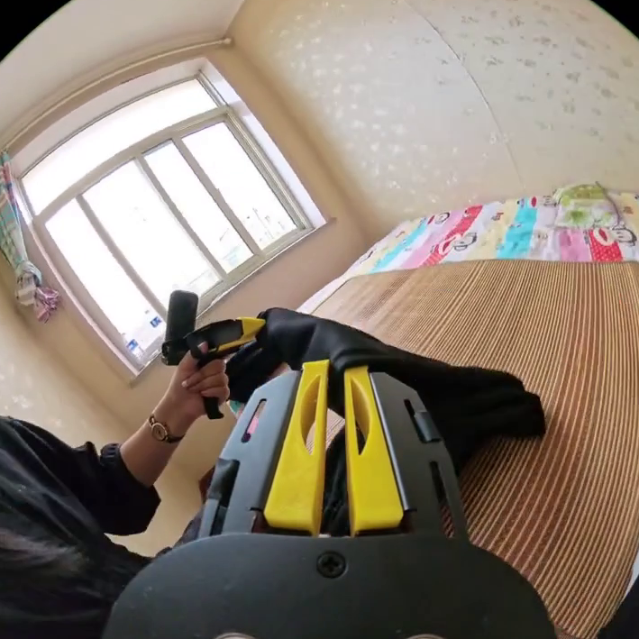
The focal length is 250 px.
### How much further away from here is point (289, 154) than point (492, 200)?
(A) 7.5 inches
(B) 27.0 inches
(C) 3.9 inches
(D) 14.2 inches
(B) 27.0 inches

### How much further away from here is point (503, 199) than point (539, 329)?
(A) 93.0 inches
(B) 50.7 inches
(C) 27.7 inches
(C) 27.7 inches

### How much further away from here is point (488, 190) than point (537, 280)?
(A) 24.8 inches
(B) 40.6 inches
(A) 24.8 inches

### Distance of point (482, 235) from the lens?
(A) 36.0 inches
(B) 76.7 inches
(A) 36.0 inches

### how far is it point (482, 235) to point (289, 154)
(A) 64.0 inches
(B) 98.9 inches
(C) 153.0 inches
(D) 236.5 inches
(A) 64.0 inches

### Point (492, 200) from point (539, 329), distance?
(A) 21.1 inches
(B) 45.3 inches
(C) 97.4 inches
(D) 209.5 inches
(B) 45.3 inches

